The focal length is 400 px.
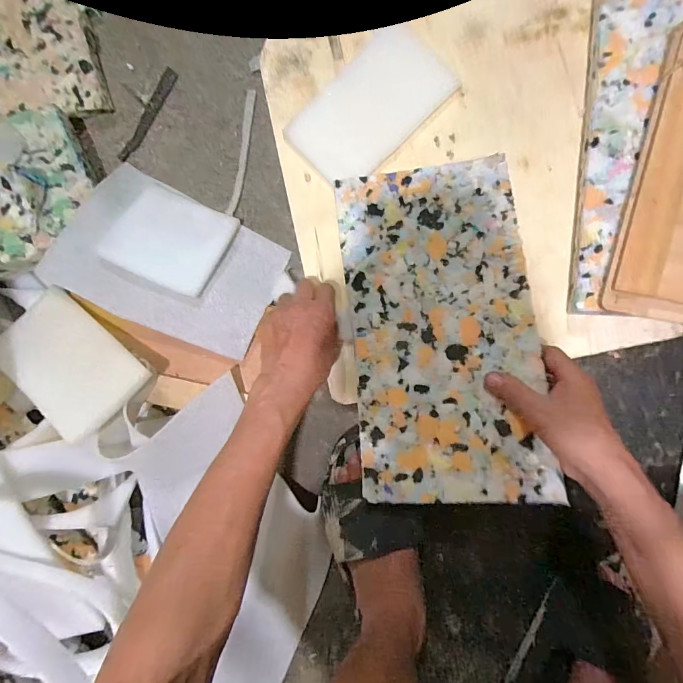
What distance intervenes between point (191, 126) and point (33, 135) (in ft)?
0.57

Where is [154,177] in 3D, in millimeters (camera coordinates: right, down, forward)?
(-237, -208, 503)

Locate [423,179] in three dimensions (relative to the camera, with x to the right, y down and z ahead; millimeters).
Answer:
(89, -177, 433)

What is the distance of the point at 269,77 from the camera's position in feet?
1.57

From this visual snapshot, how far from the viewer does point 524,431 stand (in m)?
0.38

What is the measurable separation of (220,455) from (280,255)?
0.848 feet

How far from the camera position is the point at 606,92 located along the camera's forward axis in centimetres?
41.8

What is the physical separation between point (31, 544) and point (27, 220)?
1.164ft

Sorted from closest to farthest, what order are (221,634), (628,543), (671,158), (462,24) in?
(221,634) → (628,543) → (671,158) → (462,24)

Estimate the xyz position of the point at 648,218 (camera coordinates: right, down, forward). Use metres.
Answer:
(0.304, -0.122, 0.391)

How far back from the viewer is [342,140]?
47.5 cm

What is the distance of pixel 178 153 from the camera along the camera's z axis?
505mm

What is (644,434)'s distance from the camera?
18.50 inches

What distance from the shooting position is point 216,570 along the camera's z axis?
273mm

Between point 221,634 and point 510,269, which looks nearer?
point 221,634

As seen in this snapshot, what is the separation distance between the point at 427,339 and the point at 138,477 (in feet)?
1.23

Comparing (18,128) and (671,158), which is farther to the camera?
(18,128)

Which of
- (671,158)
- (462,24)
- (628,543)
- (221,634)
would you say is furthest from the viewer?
(462,24)

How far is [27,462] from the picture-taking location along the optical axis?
412 millimetres

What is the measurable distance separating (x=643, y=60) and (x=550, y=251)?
205 millimetres

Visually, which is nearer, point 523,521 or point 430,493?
point 430,493

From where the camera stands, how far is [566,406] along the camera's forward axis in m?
0.35

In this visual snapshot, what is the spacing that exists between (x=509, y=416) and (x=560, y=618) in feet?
0.90
